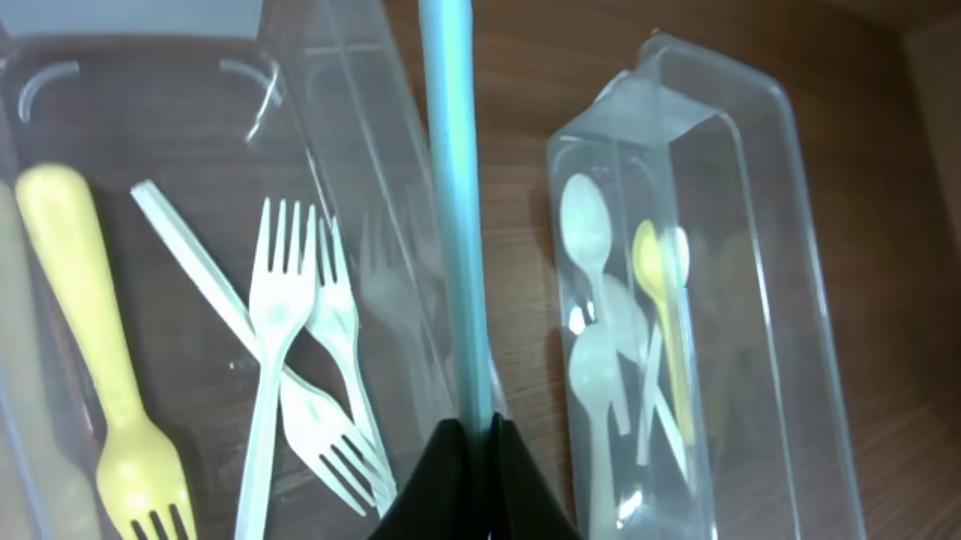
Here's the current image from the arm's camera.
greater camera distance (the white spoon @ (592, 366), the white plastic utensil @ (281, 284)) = white spoon
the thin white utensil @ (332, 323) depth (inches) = 9.2
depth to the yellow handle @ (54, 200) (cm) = 18.1
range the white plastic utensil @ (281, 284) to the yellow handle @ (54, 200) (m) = 0.087
